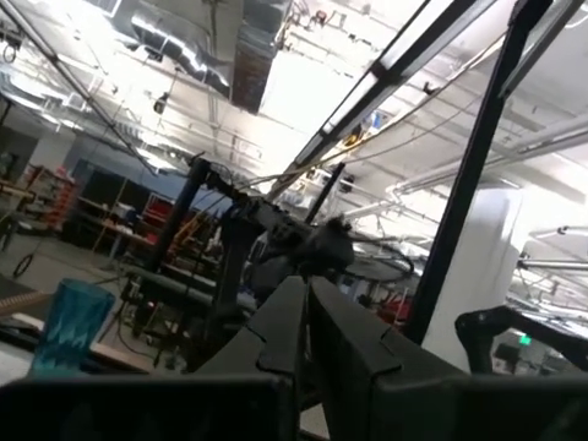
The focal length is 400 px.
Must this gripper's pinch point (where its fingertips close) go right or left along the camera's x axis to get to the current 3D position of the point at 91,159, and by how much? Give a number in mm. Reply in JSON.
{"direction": "left", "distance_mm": 2627}

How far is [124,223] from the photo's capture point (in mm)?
4986

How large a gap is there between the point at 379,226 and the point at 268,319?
520.8cm

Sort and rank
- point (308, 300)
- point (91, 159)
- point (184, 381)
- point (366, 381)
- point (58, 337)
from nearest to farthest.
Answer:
point (184, 381) → point (366, 381) → point (308, 300) → point (58, 337) → point (91, 159)

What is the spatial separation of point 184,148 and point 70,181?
4.951 feet

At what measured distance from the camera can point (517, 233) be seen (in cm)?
367.8

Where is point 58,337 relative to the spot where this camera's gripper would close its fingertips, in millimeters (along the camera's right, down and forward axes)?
(-377, 165, 491)

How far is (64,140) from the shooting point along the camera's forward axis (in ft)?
16.055

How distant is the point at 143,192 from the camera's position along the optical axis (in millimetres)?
5050

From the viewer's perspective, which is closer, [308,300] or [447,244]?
[308,300]

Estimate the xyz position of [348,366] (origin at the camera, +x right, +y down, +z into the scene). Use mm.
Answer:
(9, 26, 69)

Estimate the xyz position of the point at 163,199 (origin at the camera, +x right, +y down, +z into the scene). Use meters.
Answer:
(-1.701, -0.278, 5.064)

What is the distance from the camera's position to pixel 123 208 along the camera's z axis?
4986 millimetres

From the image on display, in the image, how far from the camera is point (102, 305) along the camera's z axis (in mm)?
623

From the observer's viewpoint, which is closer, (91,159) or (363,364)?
(363,364)

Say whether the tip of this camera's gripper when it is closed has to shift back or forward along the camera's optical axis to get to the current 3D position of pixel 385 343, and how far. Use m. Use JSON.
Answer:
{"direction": "back", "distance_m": 0.042}

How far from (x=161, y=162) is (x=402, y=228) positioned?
321.8cm

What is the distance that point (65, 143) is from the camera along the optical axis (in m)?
4.893

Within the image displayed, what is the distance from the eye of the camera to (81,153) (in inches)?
194.63

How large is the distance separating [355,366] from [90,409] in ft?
0.140

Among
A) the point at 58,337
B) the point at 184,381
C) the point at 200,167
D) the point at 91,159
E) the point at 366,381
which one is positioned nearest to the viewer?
the point at 184,381

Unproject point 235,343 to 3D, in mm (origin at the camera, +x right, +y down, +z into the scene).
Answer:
(-10, 21, 67)

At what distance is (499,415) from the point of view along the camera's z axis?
0.120ft

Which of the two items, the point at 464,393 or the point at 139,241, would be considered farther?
the point at 139,241

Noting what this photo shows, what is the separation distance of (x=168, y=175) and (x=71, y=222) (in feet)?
4.477

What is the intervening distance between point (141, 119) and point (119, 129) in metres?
0.310

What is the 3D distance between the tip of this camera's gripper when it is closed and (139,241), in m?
5.270
